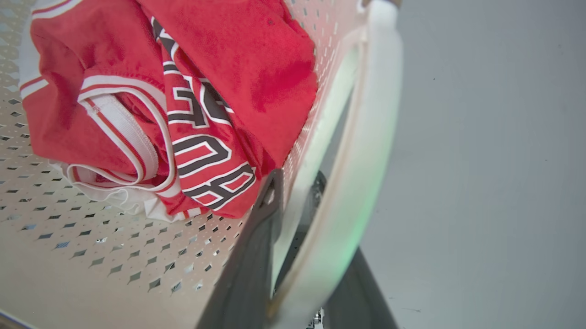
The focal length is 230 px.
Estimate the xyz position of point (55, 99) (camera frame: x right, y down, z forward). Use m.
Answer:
(-0.189, -0.050, 0.171)

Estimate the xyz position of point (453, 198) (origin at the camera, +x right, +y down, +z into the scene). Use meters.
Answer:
(0.257, 0.057, 0.349)

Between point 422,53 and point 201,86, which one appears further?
point 422,53

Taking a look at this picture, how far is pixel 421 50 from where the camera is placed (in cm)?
35.6

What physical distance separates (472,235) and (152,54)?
0.477m

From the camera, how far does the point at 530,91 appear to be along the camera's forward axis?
356 mm

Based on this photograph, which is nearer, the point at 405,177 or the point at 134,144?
the point at 134,144

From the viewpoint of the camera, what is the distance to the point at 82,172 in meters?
0.188

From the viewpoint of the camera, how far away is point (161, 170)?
8.00 inches

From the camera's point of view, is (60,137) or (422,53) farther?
(422,53)

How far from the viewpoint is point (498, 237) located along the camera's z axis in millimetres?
343

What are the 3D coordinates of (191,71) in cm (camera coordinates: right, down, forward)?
(-7.5, -6.8, 16.8)

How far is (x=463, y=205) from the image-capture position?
348 mm

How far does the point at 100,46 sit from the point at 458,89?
464 millimetres

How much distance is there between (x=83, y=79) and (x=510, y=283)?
0.608 m

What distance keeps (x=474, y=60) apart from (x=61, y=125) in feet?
1.765

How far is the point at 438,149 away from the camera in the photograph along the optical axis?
0.354m

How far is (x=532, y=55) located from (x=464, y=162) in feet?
0.740

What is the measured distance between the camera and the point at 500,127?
13.83 inches

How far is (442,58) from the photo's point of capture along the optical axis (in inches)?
14.02

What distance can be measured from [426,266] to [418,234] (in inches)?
2.11
